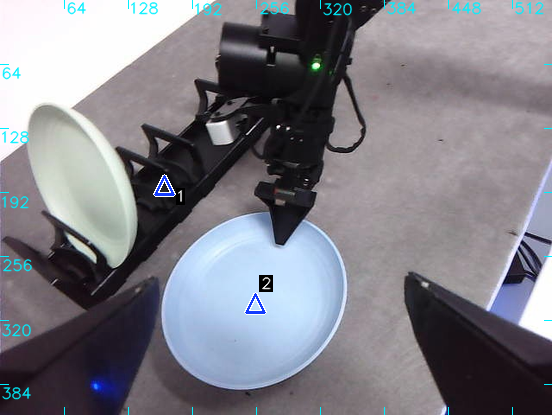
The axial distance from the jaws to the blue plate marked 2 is 10 inches.
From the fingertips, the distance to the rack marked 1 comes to 17 inches.
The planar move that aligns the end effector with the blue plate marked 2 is 1 inch left and 7 inches down.
